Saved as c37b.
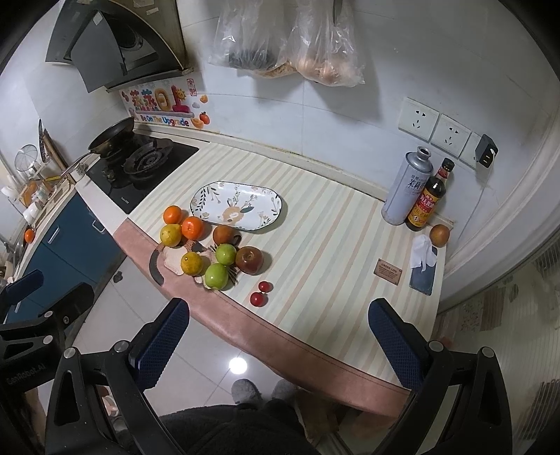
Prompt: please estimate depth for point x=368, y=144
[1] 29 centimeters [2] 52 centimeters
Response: 2

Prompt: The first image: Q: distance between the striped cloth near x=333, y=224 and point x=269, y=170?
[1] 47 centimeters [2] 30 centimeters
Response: 2

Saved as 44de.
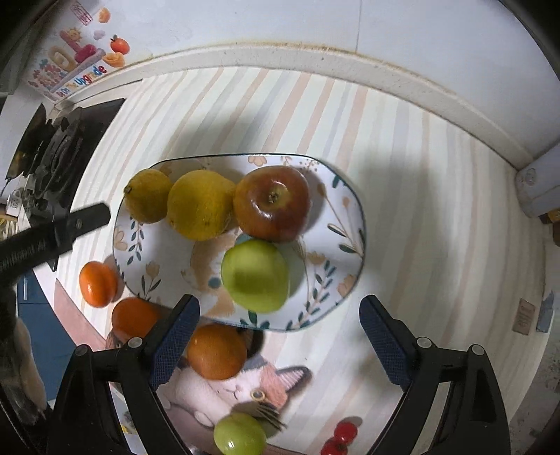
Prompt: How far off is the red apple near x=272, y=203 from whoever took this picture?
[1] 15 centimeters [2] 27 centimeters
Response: 1

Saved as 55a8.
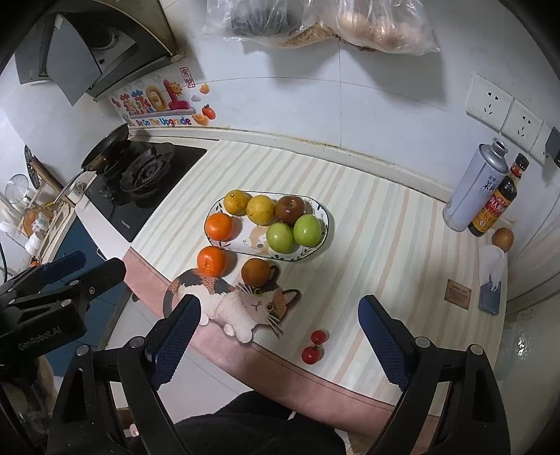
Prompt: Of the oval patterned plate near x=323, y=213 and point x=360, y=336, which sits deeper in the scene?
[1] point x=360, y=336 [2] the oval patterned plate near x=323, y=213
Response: 2

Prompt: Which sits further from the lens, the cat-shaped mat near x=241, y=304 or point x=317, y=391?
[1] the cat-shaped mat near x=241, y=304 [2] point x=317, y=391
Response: 1

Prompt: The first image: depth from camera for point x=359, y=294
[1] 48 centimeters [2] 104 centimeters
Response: 1

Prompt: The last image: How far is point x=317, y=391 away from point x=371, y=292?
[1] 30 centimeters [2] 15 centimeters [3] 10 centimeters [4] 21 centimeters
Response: 4

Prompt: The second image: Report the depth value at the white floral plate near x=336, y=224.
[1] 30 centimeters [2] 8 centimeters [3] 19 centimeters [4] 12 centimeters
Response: 3

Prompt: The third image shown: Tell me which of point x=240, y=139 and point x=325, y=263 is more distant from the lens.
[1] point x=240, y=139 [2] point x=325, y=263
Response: 1

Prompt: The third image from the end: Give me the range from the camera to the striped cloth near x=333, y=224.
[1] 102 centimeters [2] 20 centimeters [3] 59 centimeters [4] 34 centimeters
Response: 3

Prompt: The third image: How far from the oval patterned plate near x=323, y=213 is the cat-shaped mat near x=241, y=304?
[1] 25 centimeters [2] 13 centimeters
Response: 1

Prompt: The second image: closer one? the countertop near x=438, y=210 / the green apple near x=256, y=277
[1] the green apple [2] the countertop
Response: 1

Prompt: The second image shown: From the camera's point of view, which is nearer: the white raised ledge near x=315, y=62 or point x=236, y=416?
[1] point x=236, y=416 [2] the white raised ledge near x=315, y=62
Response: 1

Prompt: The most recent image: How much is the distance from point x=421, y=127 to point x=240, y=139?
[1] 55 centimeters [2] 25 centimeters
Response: 1

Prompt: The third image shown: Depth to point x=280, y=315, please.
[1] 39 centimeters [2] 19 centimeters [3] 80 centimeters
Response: 1

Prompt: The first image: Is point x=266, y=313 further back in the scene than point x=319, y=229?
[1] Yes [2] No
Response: 2

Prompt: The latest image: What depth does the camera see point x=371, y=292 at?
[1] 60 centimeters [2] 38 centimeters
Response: 2

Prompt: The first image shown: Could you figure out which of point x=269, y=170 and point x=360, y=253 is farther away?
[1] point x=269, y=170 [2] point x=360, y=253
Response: 1

